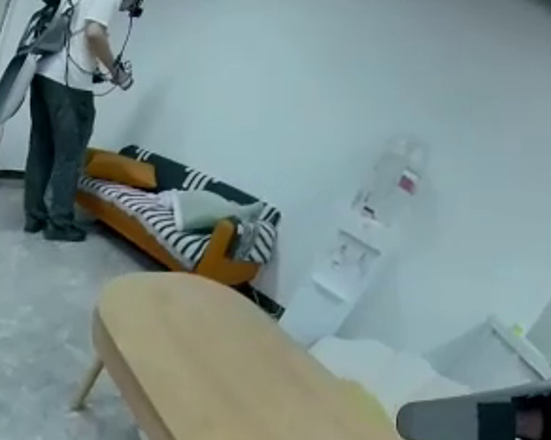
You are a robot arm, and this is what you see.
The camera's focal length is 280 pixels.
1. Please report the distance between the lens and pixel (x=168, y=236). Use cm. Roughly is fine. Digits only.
145
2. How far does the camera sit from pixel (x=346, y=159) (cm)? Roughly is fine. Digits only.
185
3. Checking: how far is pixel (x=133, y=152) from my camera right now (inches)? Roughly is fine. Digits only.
92
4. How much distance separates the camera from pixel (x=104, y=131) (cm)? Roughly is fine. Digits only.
257
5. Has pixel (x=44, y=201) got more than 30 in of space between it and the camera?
Yes
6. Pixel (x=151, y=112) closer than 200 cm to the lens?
No
